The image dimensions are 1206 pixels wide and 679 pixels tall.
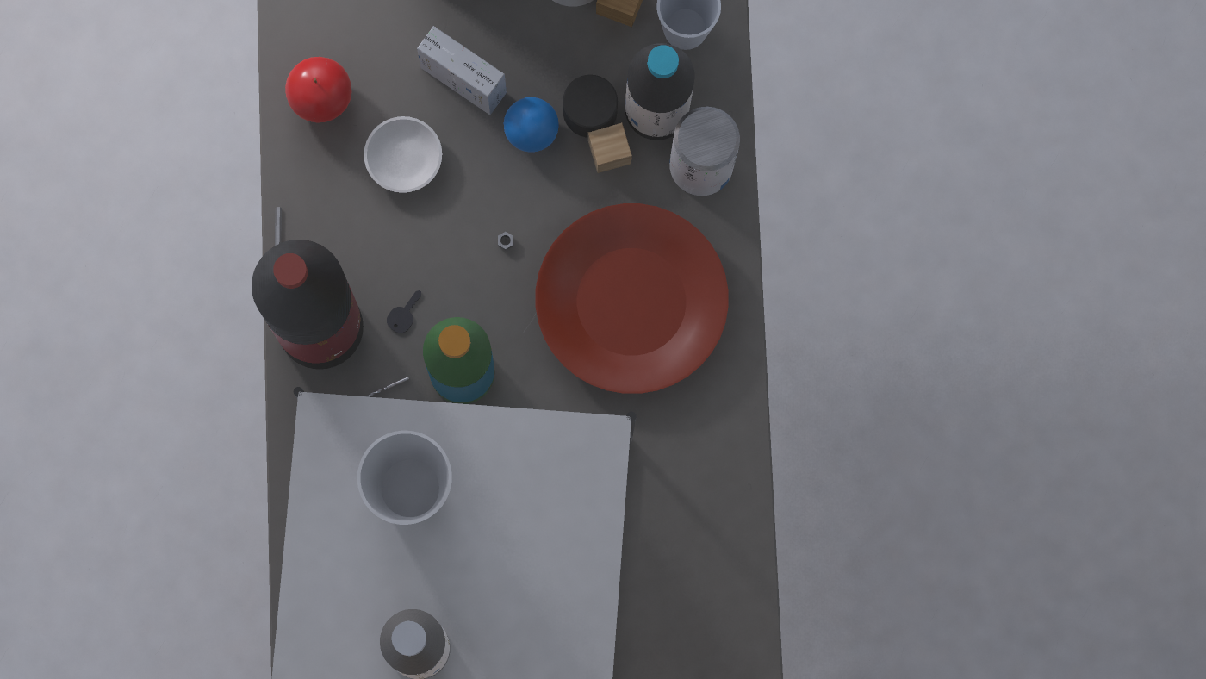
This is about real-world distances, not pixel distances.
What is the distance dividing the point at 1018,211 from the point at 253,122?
3.373 ft

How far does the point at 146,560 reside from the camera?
353.2 centimetres

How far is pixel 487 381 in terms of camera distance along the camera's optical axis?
8.933 feet

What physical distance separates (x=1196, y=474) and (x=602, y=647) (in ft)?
4.201

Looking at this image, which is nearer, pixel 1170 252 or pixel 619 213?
pixel 619 213

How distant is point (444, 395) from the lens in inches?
108.11

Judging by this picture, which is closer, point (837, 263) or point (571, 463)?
point (571, 463)

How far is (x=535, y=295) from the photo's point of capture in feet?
9.091

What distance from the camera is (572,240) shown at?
109.72 inches

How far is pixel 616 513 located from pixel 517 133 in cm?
43.5

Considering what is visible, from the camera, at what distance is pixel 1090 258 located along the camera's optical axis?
11.858 ft

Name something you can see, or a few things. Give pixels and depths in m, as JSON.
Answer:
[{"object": "cylinder", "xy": [589, 104], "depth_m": 2.785}, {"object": "cup", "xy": [404, 477], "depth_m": 2.580}]

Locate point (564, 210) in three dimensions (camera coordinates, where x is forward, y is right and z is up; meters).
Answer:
(2.811, -0.040, 0.133)

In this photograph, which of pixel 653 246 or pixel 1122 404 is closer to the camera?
pixel 653 246

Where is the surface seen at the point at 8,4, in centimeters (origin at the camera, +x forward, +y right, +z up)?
(365.3, -80.0, 45.0)

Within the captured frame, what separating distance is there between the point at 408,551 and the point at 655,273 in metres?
0.424

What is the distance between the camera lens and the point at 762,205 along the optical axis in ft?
11.878

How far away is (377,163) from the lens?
2810 mm
